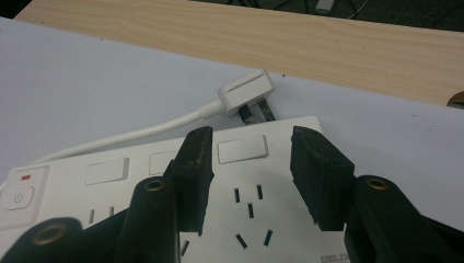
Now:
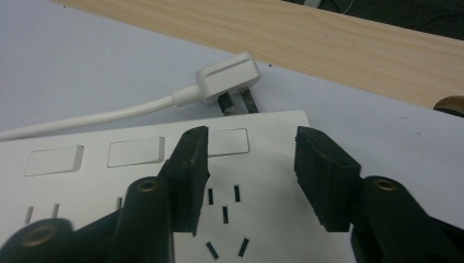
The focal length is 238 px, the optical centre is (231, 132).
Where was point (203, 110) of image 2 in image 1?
[226, 121]
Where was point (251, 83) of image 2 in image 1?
[267, 94]
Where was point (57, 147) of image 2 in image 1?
[108, 160]
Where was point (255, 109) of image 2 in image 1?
[272, 117]
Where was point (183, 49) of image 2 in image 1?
[204, 68]
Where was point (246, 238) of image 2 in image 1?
[270, 230]
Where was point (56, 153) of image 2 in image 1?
[108, 166]
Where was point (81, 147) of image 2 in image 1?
[127, 159]
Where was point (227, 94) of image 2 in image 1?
[246, 106]
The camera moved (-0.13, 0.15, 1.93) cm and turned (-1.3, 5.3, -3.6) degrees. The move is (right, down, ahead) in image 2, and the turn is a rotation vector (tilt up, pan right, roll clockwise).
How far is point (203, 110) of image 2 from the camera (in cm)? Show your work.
Same point in image 1: (226, 121)
Lens distortion: small
Without the rotation = (226, 121) rotated by (1.3, -5.3, 3.6) degrees = (205, 115)
Shift in y = 115 − 110 = 5 px, too small to triangulate
Depth by eye ≈ 15.9 cm
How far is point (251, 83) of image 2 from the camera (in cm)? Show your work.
Same point in image 1: (267, 94)
Lens distortion: small
Without the rotation = (267, 94) rotated by (1.3, -5.3, 3.6) degrees = (247, 90)
Shift in y = 90 − 83 = 7 px, too small to triangulate
Depth by eye ≈ 14.4 cm
